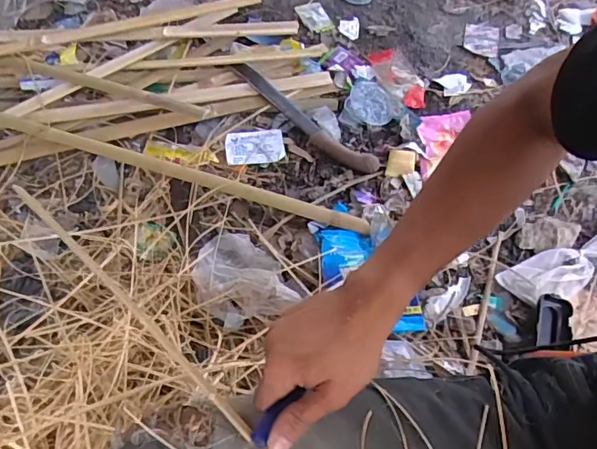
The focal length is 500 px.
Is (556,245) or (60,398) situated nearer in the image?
(60,398)

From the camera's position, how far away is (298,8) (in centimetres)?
108.6

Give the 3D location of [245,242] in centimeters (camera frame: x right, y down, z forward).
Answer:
(-8.5, 2.9, 81.2)

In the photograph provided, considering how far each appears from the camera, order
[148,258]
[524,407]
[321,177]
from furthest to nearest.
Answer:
[321,177] > [148,258] > [524,407]

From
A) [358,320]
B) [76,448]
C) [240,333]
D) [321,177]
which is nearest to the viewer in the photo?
[358,320]

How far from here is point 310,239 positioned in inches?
32.57

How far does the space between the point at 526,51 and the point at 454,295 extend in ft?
1.97

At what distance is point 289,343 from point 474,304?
0.48 m

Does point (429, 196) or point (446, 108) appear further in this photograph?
point (446, 108)

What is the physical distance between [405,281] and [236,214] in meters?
0.50

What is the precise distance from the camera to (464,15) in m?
1.11

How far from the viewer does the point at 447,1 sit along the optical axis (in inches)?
44.53

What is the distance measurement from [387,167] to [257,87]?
29.9 centimetres

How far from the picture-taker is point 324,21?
3.552ft

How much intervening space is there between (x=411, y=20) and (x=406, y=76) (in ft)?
0.56

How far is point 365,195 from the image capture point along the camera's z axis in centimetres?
86.5

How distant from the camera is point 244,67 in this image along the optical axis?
100.0 centimetres

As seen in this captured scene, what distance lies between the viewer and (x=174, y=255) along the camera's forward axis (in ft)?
2.58

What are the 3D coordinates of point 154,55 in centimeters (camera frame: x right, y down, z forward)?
(-30.1, -35.1, 104.6)

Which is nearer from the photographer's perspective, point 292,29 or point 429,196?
point 429,196

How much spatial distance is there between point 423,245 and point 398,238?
0.02 meters

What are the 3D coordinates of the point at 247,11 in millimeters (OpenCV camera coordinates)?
(-110, -456, 1078)

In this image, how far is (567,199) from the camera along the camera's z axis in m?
0.88
